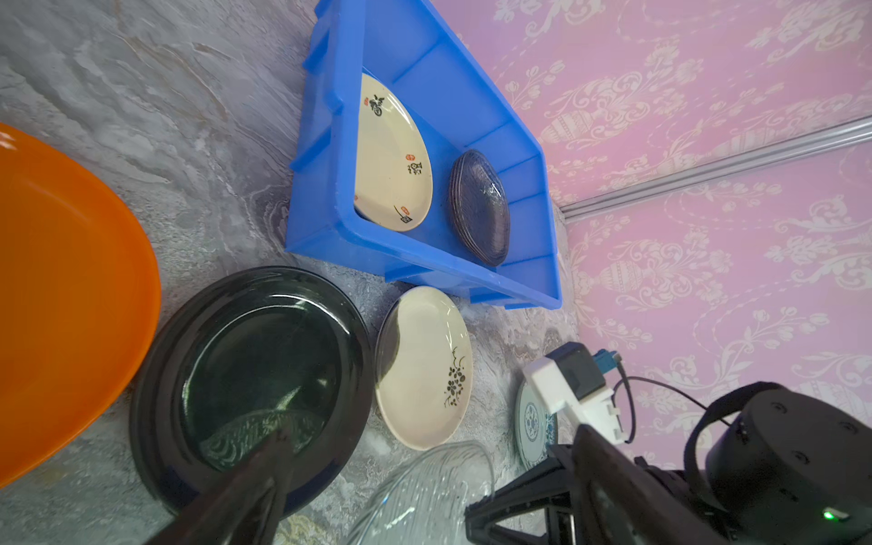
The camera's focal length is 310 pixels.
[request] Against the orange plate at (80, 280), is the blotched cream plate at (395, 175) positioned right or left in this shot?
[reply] right
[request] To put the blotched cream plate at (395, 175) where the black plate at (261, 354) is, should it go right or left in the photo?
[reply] left
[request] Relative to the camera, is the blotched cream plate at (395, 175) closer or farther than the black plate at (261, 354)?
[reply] farther
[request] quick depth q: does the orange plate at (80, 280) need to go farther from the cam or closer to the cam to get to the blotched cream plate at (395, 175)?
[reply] farther
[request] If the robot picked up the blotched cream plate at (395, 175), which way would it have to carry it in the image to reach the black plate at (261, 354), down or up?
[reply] down
